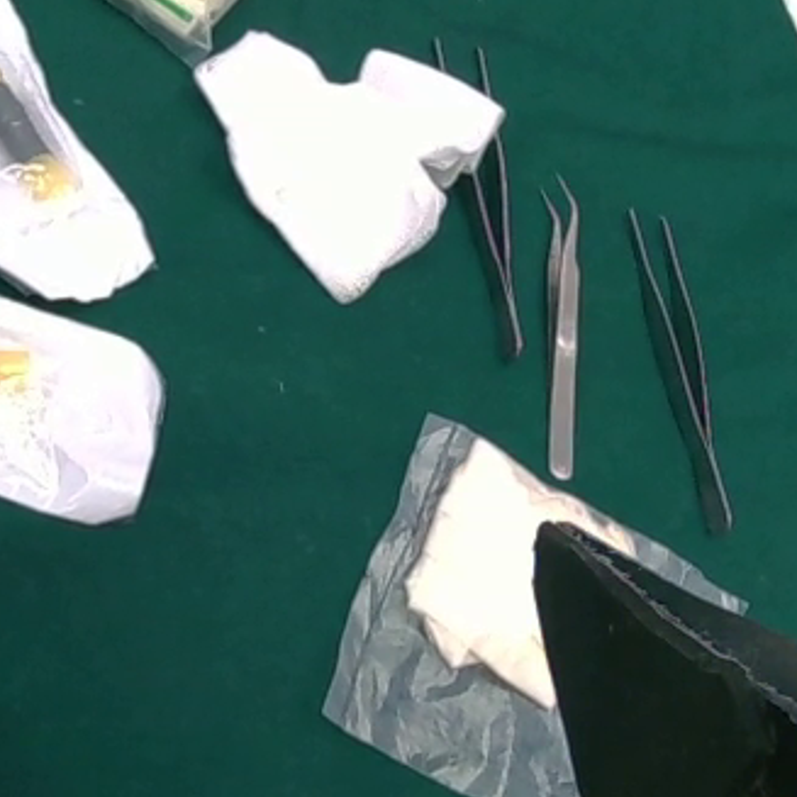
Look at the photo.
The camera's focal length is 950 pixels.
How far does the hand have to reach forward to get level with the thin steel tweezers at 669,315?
Counting only the direction the gripper points, the thin steel tweezers at 669,315 is ahead of the jaw tips by 0.186 m.

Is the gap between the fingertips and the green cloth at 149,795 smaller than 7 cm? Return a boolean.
false

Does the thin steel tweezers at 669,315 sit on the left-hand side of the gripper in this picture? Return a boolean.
false

